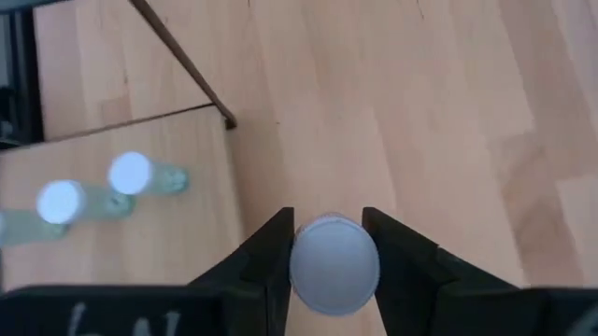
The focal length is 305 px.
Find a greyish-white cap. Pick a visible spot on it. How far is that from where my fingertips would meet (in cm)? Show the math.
Where the fingertips would meet: at (327, 220), depth ≈ 10.9 cm
Greyish-white cap: at (333, 264), depth ≈ 8.5 cm
Forward = object depth − fingertip depth = 8.5 − 10.9 = -2.4 cm
Right of the fingertips ≈ 0.0 cm
Down from the fingertips ≈ 0.8 cm
Total distance = √(forward² + right² + down²) = √((-2.4)² + 0.0² + 0.8²) = 2.5 cm
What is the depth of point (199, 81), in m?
0.204
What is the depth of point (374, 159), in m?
0.285
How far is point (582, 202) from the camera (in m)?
0.270
